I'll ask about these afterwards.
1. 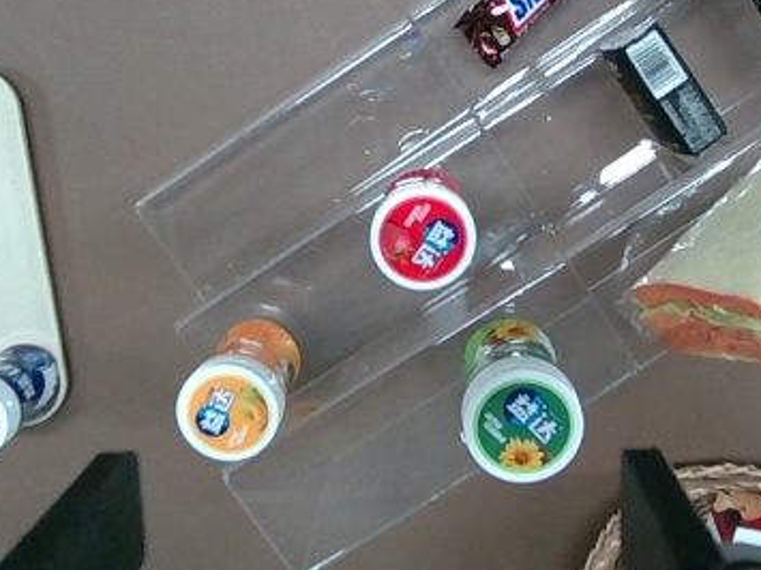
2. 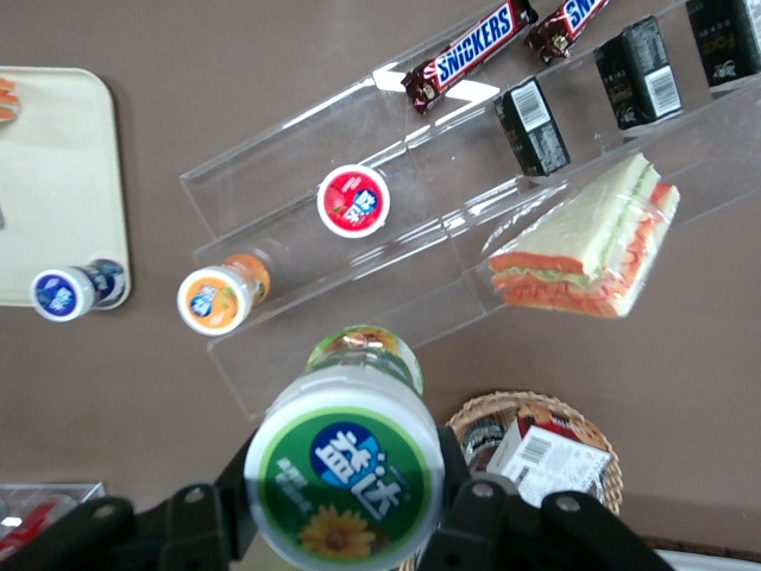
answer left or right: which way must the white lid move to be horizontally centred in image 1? Left.
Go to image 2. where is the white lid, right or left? Left.
